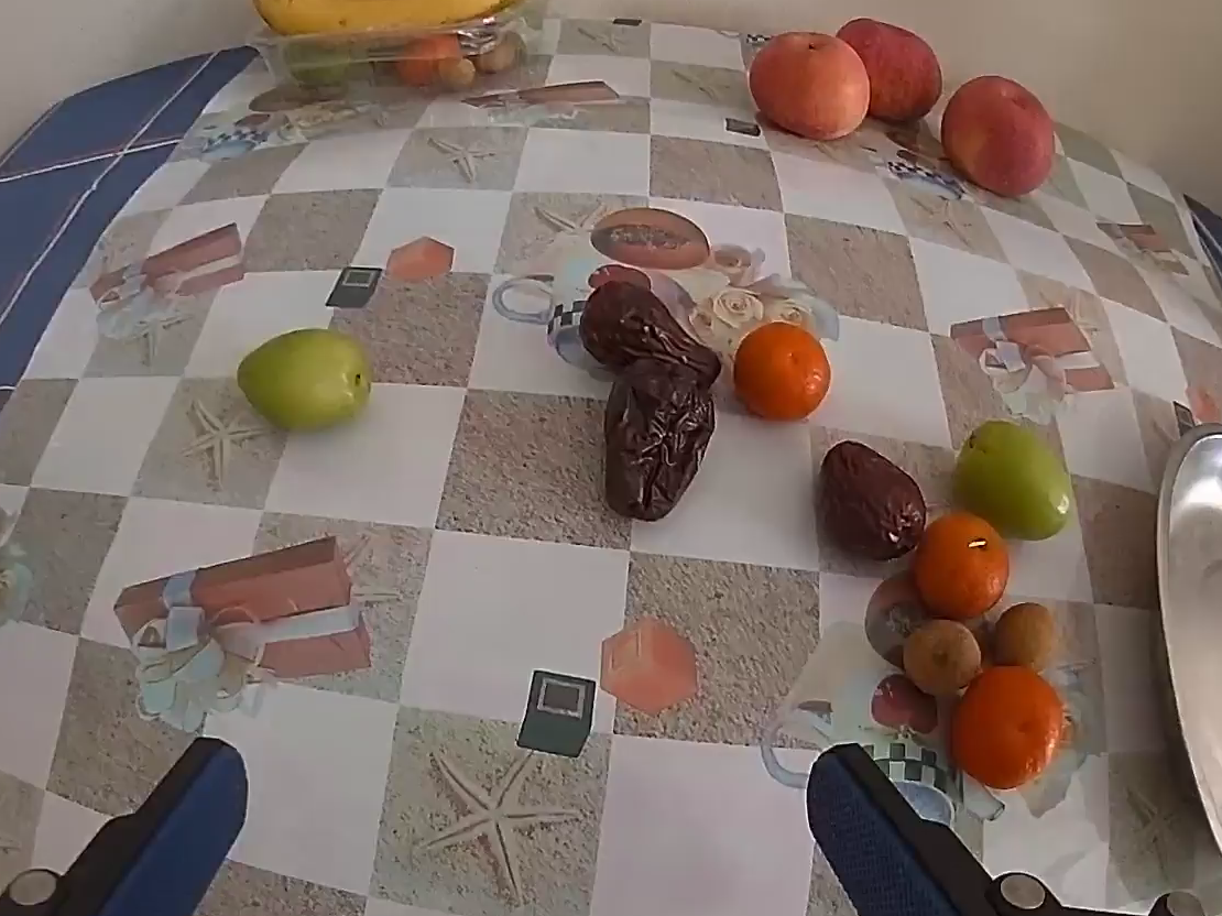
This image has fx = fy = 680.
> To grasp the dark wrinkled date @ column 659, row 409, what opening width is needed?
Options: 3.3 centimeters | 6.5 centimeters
3.3 centimeters
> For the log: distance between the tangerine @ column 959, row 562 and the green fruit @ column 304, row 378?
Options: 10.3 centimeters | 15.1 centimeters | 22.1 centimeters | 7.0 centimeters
22.1 centimeters
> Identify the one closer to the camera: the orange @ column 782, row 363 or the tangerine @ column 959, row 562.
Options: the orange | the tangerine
the tangerine
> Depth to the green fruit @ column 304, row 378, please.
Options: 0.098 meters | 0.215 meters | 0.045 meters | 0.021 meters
0.215 meters
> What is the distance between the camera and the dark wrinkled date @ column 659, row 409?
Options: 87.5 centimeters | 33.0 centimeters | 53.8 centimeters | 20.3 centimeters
20.3 centimeters
